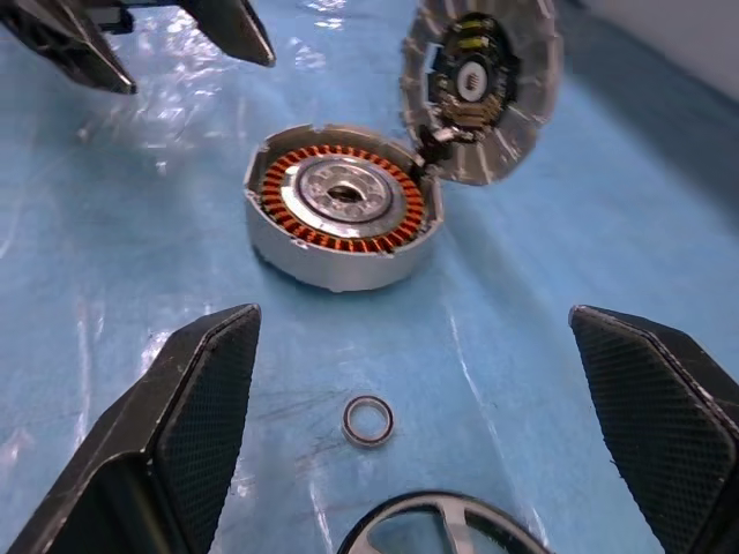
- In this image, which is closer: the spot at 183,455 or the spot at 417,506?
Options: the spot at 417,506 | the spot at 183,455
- the spot at 183,455
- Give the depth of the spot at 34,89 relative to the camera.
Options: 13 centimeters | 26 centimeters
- 26 centimeters
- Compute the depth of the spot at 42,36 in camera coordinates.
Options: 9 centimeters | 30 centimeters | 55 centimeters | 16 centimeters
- 16 centimeters
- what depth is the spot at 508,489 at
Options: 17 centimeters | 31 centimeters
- 17 centimeters
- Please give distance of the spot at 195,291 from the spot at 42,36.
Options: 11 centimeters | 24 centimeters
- 11 centimeters
